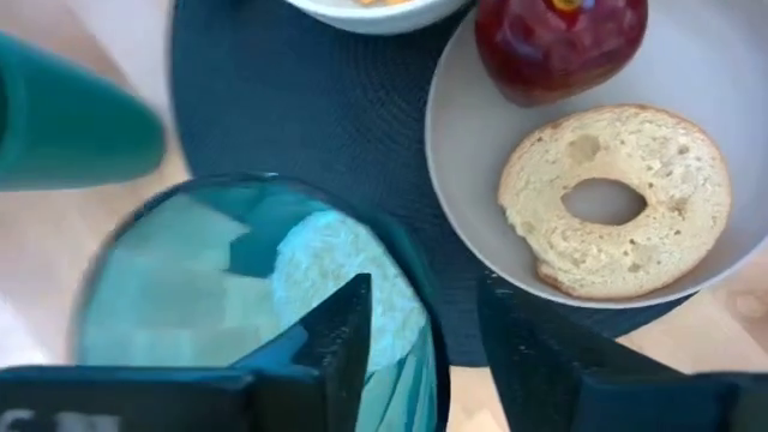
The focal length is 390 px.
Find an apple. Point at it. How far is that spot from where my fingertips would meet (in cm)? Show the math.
Where the fingertips would meet: pixel (423, 287), depth: about 11.0 cm
Apple: pixel (556, 43), depth: about 14.5 cm
Forward = object depth - fingertip depth = 14.5 - 11.0 = 3.5 cm
Right of the fingertips: about 5.3 cm
Down from the fingertips: about -8.5 cm
Total distance = sqrt(forward^2 + right^2 + down^2) = sqrt(3.5^2 + 5.3^2 + (-8.5)^2) = 10.6 cm
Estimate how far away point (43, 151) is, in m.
0.177
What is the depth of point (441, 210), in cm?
23.5
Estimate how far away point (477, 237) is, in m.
0.215
